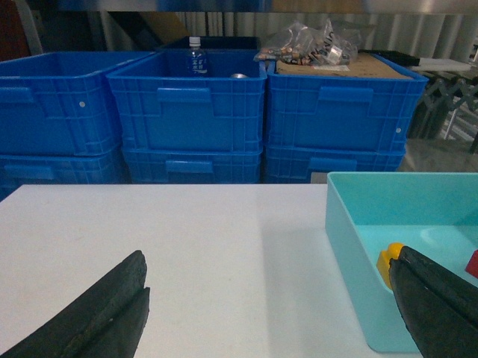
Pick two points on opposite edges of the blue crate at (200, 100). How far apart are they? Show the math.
Real size: about 29.3 cm
Edge pixels: (116, 100), (263, 101)
Size in the image = sqrt((263 - 116)^2 + (101 - 100)^2) = 147 px
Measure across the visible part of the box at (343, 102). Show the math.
Real size: about 30.5 cm
Edge pixels: (268, 99), (415, 106)
Size in the image = sqrt((415 - 268)^2 + (106 - 99)^2) = 147 px
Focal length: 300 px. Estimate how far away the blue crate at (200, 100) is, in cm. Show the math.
Distance = focal length * real size / size in the image = 300 * 29.3 / 147 = 59.8 cm
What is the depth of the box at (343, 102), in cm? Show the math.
Distance = focal length * real size / size in the image = 300 * 30.5 / 147 = 62.2 cm
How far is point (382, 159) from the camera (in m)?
0.680
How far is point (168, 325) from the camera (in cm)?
35.2
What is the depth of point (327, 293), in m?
0.393
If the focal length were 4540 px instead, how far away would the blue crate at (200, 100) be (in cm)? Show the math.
Distance = focal length * real size / size in the image = 4540 * 29.3 / 147 = 904.9 cm
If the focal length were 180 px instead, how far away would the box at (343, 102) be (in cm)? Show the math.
Distance = focal length * real size / size in the image = 180 * 30.5 / 147 = 37.3 cm
